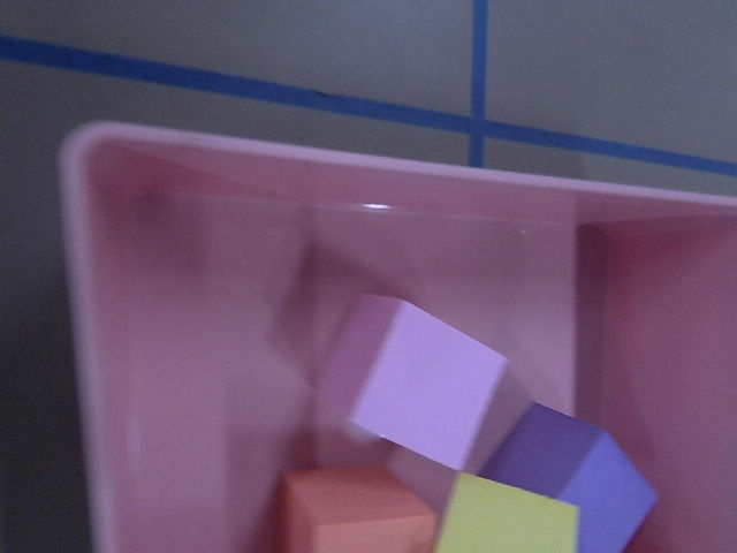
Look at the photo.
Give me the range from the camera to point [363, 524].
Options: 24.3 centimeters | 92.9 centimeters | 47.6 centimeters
24.3 centimeters
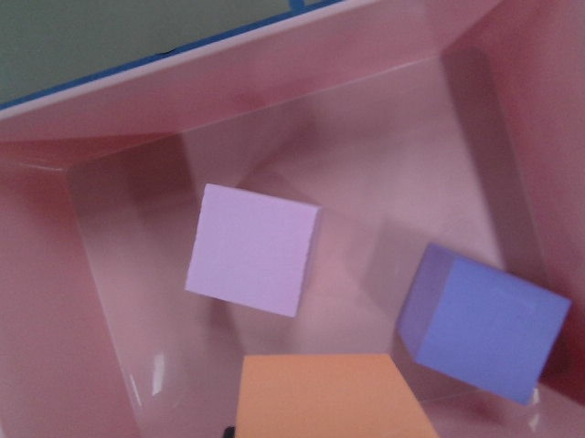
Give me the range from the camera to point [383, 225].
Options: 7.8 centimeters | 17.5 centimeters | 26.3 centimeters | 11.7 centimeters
26.3 centimeters
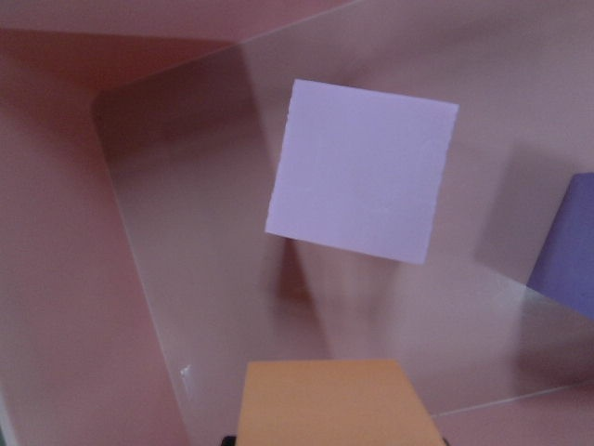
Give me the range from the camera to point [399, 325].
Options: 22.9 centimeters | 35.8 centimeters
22.9 centimeters
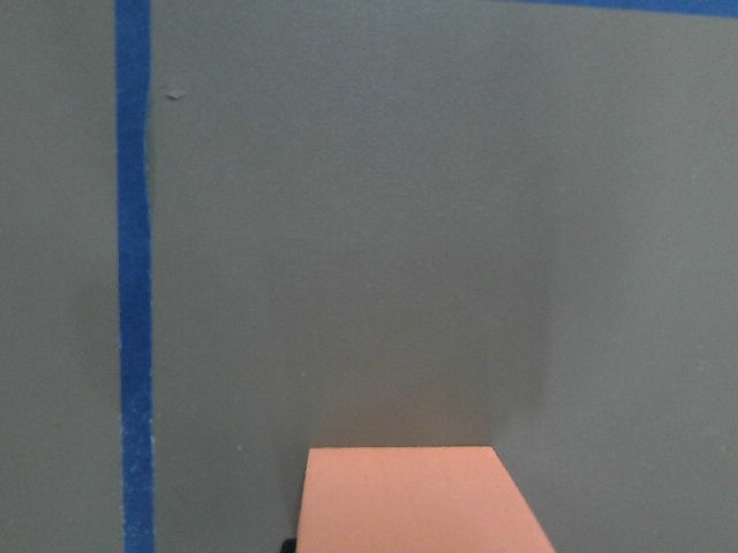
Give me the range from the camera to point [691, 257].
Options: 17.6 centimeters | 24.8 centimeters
17.6 centimeters
